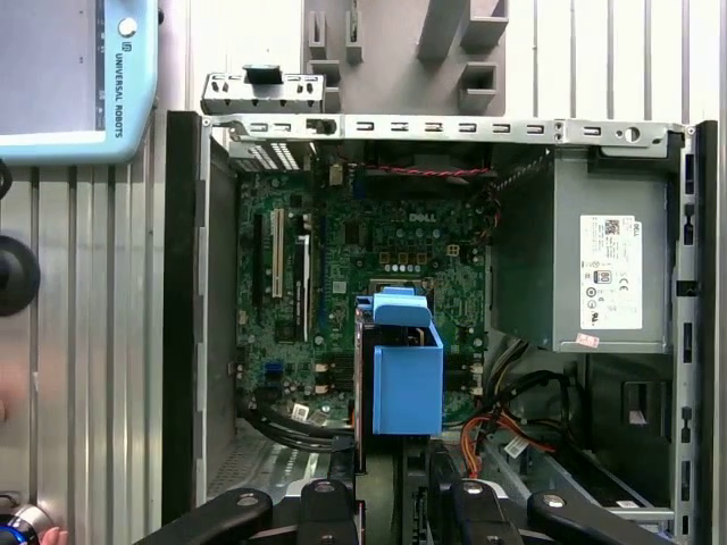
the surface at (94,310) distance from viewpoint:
45.9 cm
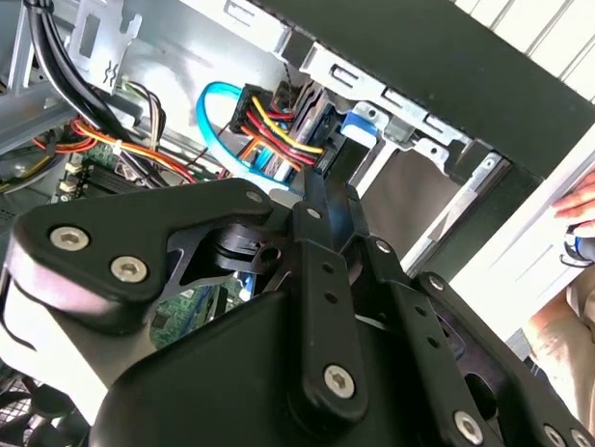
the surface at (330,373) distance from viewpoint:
6.5 cm
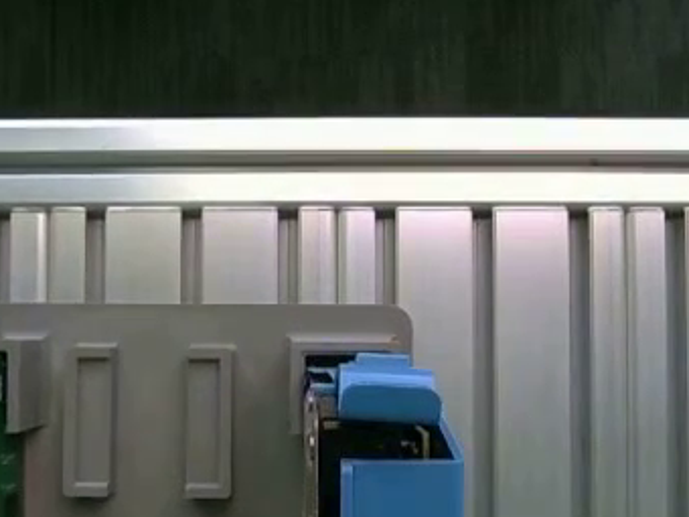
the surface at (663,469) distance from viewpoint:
32.6 cm
